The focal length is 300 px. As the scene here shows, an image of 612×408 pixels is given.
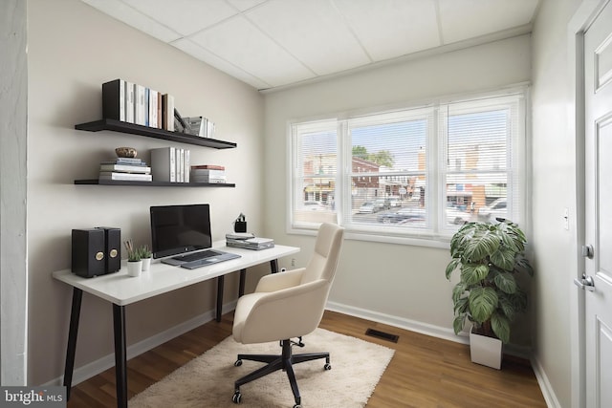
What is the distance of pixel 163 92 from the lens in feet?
8.18

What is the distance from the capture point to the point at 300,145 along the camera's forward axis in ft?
11.4

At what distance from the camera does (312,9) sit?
2014 mm

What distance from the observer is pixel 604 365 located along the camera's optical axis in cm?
118

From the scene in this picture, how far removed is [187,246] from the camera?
247 cm

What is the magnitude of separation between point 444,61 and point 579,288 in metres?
2.05

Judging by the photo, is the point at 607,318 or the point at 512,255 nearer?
the point at 607,318

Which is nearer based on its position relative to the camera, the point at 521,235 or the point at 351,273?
the point at 521,235

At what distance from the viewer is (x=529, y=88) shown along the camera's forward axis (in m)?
2.25

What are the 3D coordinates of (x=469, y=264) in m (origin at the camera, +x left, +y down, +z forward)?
(-1.21, 0.44, 2.18)

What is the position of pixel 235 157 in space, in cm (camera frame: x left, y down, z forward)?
(76, -51, 322)

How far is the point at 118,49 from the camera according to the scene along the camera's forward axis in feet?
7.15

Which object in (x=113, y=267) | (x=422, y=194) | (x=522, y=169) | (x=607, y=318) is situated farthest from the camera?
(x=422, y=194)

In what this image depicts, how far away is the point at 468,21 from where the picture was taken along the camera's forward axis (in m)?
2.15

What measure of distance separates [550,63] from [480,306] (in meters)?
1.59

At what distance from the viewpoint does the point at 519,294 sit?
2.14 m

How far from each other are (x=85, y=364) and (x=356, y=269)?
91.3 inches

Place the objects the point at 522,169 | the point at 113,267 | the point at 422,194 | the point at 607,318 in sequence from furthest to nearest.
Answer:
the point at 422,194 → the point at 522,169 → the point at 113,267 → the point at 607,318

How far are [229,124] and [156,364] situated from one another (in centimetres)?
225

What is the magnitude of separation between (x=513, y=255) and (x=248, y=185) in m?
2.57

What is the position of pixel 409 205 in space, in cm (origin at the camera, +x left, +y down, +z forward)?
(-99, 2, 282)

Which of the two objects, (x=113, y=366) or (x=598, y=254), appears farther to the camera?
(x=113, y=366)

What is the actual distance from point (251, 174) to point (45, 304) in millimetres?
2136
